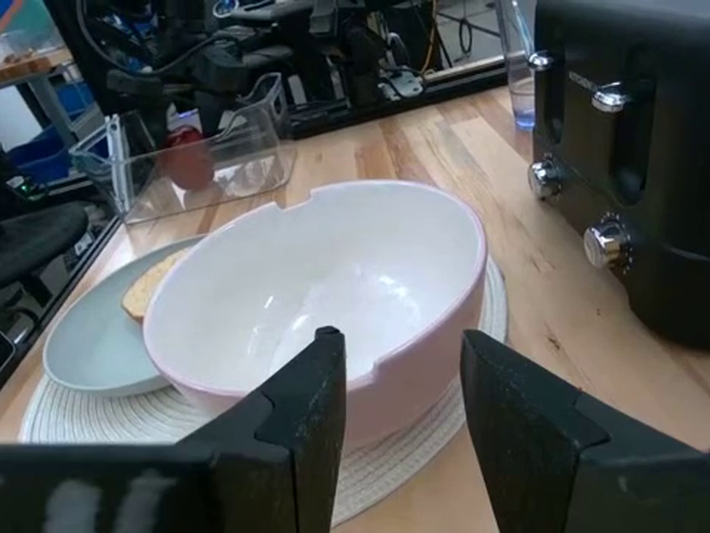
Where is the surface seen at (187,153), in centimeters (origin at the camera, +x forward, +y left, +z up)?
(59.8, 20.5, 13.8)

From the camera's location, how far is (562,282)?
343 millimetres

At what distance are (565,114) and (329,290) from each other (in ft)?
0.670

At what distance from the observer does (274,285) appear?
342 mm

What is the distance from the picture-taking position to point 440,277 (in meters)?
0.308

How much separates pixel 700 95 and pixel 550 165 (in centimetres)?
17.4

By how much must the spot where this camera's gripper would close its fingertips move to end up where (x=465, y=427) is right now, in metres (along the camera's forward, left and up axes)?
(0.153, -0.048, -0.067)

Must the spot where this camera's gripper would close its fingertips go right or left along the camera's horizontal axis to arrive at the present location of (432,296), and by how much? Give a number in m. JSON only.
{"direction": "right", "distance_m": 0.039}

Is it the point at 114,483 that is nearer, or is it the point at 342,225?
the point at 114,483

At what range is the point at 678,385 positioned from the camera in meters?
0.255

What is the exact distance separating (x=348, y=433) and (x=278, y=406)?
13.9 centimetres

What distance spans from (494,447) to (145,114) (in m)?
0.596

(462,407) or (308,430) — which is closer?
(308,430)

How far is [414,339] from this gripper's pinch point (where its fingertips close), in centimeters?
8.5

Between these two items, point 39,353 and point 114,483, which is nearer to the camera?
point 114,483

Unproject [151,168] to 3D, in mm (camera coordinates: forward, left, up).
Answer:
(606, 252, 122)

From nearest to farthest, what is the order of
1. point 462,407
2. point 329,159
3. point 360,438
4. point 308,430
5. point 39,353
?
point 308,430 → point 360,438 → point 462,407 → point 39,353 → point 329,159

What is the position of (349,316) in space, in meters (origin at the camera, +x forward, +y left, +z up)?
(0.337, 0.003, -0.034)

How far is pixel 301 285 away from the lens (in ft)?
1.149

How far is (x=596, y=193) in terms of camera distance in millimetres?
321

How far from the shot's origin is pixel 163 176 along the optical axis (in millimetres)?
612

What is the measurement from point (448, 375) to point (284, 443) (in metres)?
0.171

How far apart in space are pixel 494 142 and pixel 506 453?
53.4 cm

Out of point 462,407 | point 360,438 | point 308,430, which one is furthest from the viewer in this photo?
point 462,407

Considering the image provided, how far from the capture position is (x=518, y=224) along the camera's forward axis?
1.363 feet

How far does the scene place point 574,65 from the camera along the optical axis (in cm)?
30.7

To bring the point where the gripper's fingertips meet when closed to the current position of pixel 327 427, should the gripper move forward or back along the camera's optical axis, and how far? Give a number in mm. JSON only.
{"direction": "back", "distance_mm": 28}
